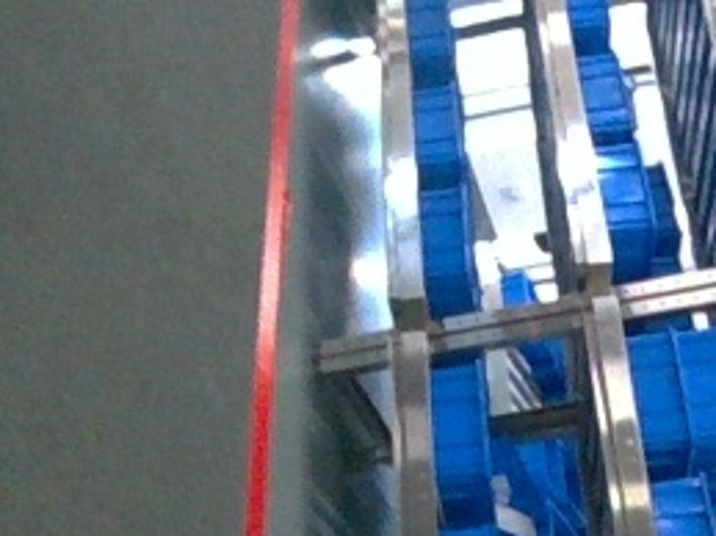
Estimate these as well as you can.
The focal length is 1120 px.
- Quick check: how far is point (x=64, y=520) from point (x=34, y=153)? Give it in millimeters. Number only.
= 135
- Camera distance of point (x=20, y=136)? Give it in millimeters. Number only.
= 434
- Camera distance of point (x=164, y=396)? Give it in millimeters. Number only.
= 501
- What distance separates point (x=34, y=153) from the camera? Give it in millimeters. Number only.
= 443
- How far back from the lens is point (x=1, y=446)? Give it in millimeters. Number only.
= 380
